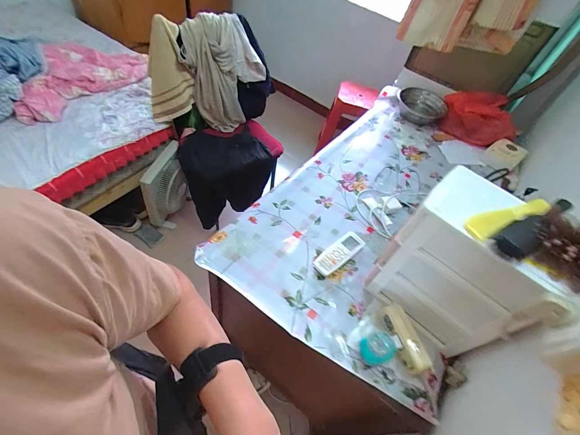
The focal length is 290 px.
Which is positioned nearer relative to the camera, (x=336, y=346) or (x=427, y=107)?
(x=336, y=346)

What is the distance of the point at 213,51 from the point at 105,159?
0.610 m

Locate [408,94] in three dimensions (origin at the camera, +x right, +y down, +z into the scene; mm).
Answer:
(514, -535, 1273)

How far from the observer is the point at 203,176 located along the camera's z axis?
4.903 ft

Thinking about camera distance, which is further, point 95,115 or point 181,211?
point 181,211

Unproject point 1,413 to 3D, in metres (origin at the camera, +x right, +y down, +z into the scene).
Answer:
(-0.133, 0.090, 0.135)

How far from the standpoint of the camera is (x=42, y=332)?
153 millimetres

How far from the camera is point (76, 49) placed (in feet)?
4.078

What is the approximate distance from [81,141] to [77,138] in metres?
0.022

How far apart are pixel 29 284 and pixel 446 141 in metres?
1.330

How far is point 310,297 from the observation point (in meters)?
0.675

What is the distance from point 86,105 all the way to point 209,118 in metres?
0.504

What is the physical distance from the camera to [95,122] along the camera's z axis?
1214mm

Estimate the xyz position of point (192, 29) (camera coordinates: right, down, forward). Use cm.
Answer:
(-37.1, -71.6, 112.0)

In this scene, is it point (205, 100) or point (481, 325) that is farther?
point (205, 100)

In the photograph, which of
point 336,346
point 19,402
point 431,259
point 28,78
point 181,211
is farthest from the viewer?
point 181,211

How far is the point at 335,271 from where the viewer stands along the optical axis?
72.5 centimetres

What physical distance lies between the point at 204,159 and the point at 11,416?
1.397 meters

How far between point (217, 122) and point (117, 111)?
42.2 centimetres

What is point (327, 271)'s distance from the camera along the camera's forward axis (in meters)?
0.705

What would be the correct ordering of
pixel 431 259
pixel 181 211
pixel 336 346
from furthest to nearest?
1. pixel 181 211
2. pixel 336 346
3. pixel 431 259

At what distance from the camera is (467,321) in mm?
570

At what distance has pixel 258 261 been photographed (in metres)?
0.712
